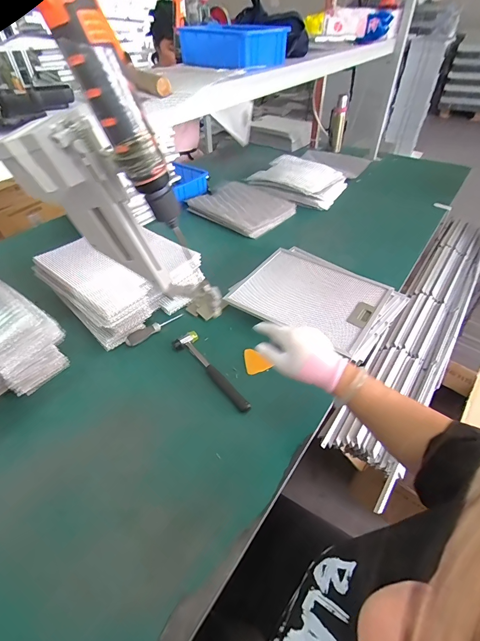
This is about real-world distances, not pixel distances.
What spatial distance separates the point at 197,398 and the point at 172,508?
224mm

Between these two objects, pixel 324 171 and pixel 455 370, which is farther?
pixel 324 171

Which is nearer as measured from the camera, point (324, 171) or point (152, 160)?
point (152, 160)

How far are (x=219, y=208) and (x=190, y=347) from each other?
2.022 feet

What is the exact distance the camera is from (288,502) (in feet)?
2.308

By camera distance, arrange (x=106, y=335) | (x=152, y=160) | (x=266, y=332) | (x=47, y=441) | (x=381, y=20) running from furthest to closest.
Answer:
1. (x=381, y=20)
2. (x=106, y=335)
3. (x=47, y=441)
4. (x=266, y=332)
5. (x=152, y=160)

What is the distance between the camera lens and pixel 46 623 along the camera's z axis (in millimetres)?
505

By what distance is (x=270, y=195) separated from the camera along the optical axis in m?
1.250

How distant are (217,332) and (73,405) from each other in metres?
0.352

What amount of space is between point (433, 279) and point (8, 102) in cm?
114.3

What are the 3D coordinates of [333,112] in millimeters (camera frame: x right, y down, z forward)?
(463, -1024, 1609)

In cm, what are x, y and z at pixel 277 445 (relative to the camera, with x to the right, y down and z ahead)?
(7.9, 26.5, 67.9)

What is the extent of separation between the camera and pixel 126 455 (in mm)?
664

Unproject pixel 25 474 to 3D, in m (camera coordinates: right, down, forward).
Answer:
(-0.397, 0.284, 0.588)

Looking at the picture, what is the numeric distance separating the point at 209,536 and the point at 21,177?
2.204ft

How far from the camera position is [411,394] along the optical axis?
35.05 inches

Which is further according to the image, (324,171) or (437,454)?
(324,171)

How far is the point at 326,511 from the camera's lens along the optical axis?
1124mm

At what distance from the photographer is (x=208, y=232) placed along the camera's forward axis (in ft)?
3.517

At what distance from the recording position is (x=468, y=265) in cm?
118.8

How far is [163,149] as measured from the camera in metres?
1.090

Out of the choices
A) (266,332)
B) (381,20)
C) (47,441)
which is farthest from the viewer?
(381,20)

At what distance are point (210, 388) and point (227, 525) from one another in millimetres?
276
